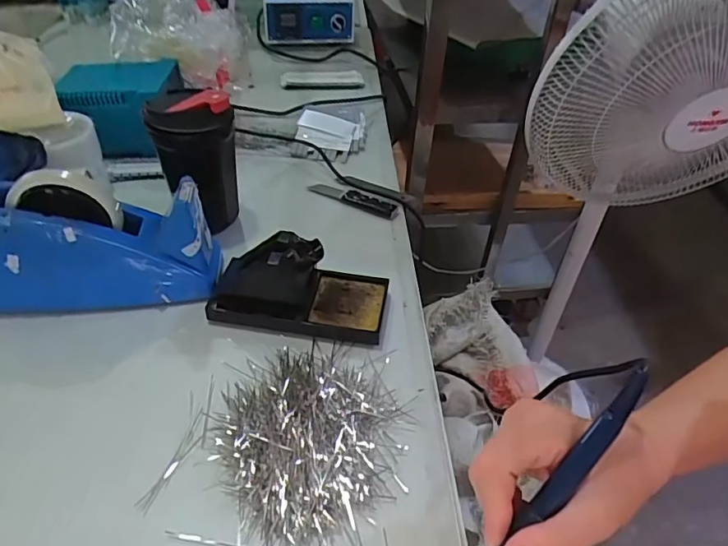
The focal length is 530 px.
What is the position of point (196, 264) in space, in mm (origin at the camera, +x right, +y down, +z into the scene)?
(-156, -8, 489)

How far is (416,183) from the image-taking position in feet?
4.932

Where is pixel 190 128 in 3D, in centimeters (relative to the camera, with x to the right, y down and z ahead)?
(-16.2, -13.4, 49.0)

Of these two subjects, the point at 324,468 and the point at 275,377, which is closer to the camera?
the point at 324,468

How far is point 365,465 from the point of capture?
38.1 cm

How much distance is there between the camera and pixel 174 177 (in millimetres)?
529

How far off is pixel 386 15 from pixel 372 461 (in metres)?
1.042

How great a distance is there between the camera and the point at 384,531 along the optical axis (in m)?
0.351

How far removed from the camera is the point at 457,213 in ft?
4.351

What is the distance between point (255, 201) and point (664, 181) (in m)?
0.628

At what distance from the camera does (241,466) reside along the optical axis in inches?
14.75

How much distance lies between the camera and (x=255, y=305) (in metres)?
0.481

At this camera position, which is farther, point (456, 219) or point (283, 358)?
point (456, 219)

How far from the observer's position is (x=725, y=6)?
1.858ft

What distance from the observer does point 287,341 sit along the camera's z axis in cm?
47.2

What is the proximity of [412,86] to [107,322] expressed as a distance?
87.8 centimetres

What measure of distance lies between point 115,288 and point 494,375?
62.8cm

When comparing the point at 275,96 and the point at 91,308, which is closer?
the point at 91,308

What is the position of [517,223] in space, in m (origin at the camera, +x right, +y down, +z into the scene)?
(0.406, -0.132, 1.392)

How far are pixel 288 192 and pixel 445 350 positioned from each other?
471mm

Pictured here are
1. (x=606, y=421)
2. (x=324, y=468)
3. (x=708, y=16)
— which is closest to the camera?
(x=606, y=421)

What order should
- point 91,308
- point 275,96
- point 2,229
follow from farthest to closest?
point 275,96 → point 91,308 → point 2,229

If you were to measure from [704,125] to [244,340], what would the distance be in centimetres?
62.8
